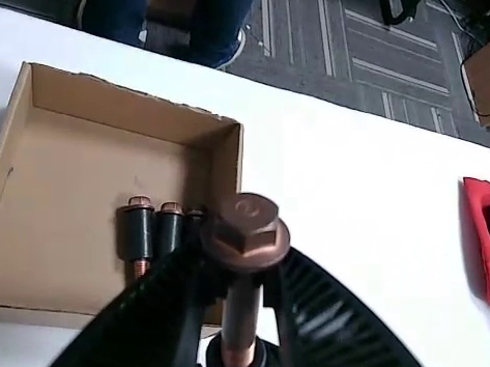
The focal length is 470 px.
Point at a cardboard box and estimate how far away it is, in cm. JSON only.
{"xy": [86, 143], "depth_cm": 36.4}
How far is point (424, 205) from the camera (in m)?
0.51
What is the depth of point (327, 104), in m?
0.51
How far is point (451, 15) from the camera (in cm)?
232.6
